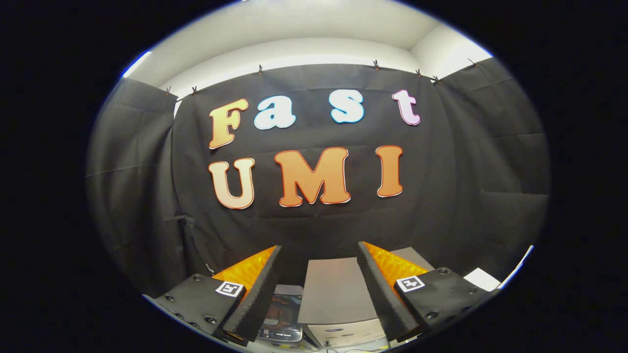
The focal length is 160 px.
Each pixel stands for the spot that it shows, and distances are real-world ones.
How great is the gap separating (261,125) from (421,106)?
106.7 centimetres

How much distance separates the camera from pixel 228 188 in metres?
0.835

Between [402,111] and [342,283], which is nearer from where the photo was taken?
[342,283]

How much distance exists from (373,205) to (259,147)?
729 mm

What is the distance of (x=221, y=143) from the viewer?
32.06 inches

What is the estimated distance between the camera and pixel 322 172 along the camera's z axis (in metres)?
0.818

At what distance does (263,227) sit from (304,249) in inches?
11.11

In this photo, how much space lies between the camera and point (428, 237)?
0.838 meters

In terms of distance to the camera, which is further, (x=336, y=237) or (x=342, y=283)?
(x=336, y=237)

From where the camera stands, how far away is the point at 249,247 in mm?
862

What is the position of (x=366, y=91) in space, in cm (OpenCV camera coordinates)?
(29.5, -62.2, 79.7)

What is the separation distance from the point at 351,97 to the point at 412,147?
50.0cm

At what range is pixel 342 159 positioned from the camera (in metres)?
0.812

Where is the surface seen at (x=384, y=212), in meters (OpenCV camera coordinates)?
(0.378, 0.217, 0.833)

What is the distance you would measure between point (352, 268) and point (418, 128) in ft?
3.169

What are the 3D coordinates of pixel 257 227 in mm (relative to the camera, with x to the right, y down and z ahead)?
(-360, 328, 848)

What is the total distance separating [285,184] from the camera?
32.41 inches

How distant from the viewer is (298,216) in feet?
2.753

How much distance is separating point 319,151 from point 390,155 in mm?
400

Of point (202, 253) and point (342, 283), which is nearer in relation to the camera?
point (342, 283)

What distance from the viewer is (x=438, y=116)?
802 millimetres
